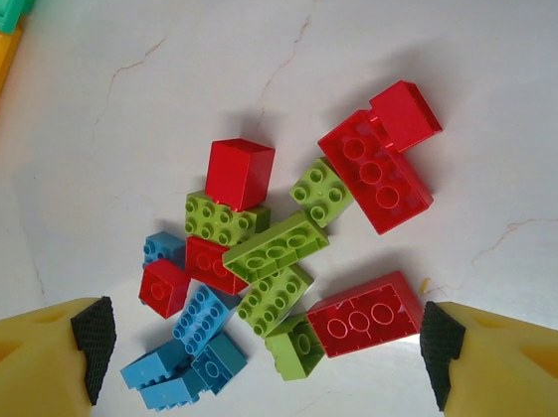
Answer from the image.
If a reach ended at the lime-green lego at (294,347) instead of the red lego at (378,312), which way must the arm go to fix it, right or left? right
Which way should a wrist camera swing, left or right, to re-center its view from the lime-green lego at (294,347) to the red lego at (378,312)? right
